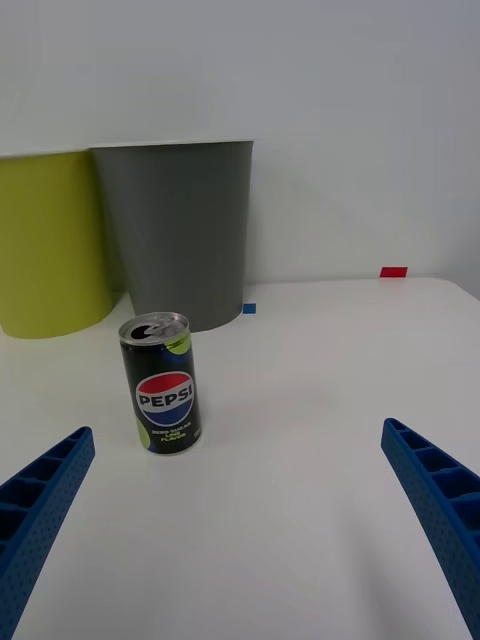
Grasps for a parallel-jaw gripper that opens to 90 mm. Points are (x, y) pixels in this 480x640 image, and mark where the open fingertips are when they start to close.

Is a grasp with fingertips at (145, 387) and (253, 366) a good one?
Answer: No

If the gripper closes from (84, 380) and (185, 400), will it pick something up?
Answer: No

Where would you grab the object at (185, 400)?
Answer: [[109, 369], [205, 353]]

